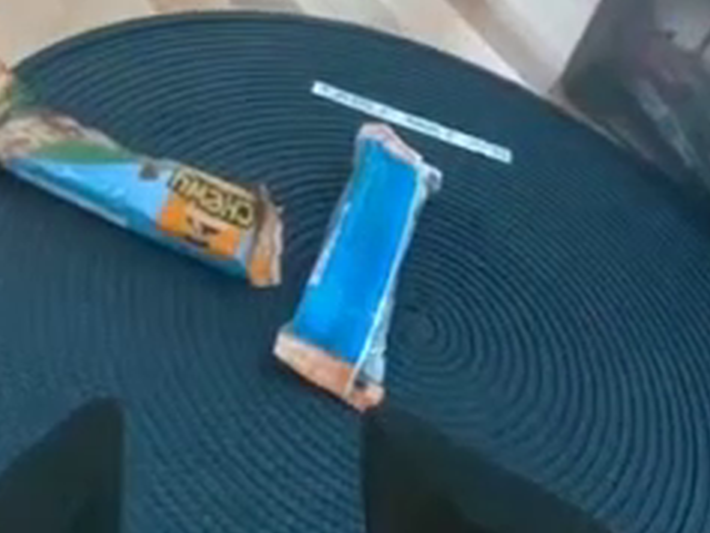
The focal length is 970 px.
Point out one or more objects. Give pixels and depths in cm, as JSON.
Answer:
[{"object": "thin white stick", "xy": [411, 124], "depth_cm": 46.3}]

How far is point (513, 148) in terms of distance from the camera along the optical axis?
481mm

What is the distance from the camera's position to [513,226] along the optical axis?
1.446ft

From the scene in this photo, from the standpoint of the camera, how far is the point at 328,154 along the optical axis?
1.404 ft

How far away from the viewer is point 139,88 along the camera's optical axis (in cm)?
41.0

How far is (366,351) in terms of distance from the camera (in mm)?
345

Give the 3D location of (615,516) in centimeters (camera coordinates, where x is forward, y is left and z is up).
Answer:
(35.4, -8.6, -8.5)

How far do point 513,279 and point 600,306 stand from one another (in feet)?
0.127

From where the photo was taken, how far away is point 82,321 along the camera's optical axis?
1.046 feet

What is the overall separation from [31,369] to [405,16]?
12.32 inches

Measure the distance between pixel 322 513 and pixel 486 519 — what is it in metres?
0.236

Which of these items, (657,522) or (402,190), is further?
(402,190)

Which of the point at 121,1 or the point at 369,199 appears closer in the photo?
the point at 369,199

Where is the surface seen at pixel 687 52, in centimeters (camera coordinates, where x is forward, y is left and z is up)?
(48.3, -14.7, 9.7)

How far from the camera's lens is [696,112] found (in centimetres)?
48.8

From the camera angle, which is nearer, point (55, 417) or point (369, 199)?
point (55, 417)

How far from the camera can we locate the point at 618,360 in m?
0.408

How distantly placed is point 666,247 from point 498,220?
0.274 ft
